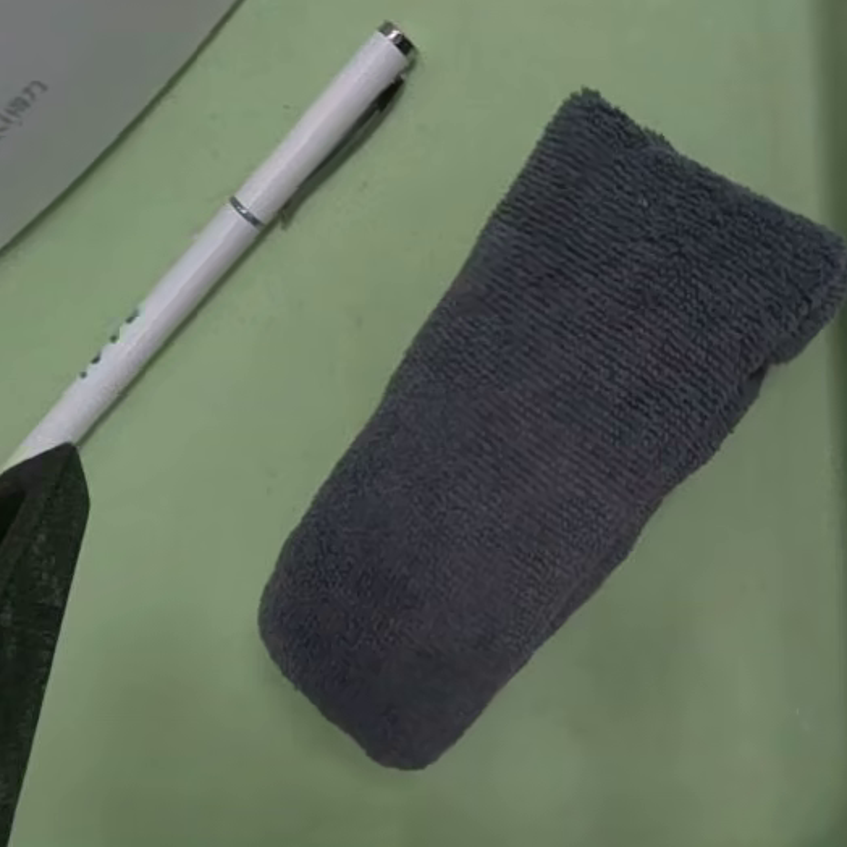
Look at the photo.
The depth of the rolled dark grey cloth located at 550,414 is 0.172 m.
Measured end to end, the rolled dark grey cloth located at 550,414 is approximately 0.116 m.
The rolled dark grey cloth located at 550,414 is roughly 0.052 m across.
